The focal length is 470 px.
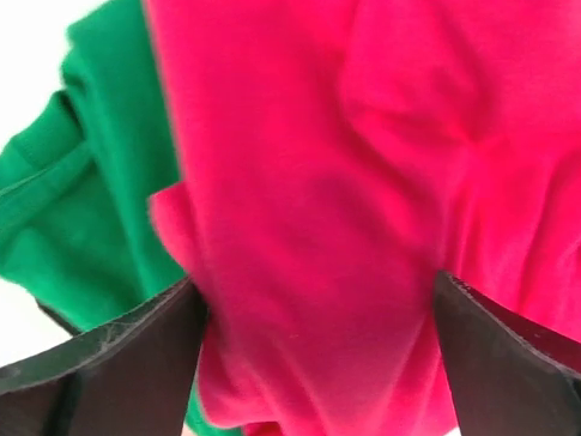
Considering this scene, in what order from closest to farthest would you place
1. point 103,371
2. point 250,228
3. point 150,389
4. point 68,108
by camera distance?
point 103,371
point 150,389
point 250,228
point 68,108

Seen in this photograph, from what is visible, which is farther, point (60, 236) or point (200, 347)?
point (60, 236)

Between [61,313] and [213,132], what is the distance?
88 millimetres

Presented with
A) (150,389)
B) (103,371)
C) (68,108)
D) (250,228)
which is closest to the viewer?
(103,371)

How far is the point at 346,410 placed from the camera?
145 mm

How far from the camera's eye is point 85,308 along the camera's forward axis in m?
0.17

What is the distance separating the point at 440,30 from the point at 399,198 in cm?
4.7

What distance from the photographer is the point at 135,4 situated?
143 mm

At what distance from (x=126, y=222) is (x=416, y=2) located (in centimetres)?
10.7

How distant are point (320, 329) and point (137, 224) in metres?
0.07

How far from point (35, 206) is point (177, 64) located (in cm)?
7.3

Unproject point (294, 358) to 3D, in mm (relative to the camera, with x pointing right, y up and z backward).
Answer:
(1, -41, -137)

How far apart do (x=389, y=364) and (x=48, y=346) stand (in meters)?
0.19

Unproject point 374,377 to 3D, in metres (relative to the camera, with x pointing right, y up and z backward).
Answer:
(0.026, -0.049, -0.143)

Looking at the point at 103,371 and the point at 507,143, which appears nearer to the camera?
the point at 103,371

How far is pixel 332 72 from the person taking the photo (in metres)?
0.13

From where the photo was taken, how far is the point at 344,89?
131mm

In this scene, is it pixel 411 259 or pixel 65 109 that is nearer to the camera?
pixel 411 259

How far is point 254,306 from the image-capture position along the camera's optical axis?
0.435 ft

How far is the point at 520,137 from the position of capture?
13.8cm

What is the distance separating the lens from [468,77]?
125 mm

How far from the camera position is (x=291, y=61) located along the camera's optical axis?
132mm

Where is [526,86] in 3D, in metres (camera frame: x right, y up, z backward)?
(0.066, 0.037, -0.126)
